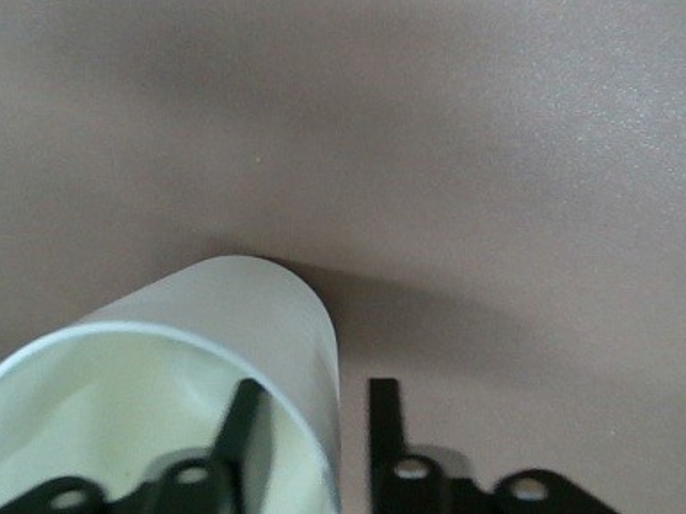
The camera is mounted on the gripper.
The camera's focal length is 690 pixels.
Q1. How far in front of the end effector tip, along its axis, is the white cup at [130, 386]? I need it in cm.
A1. Roughly 1.5 cm

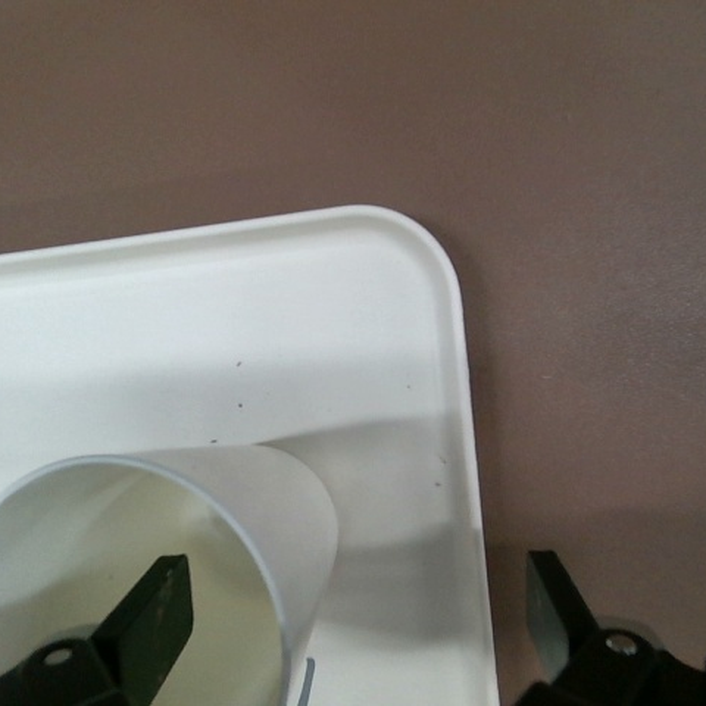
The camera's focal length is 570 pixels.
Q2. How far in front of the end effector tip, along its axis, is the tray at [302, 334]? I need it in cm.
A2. Roughly 3.8 cm

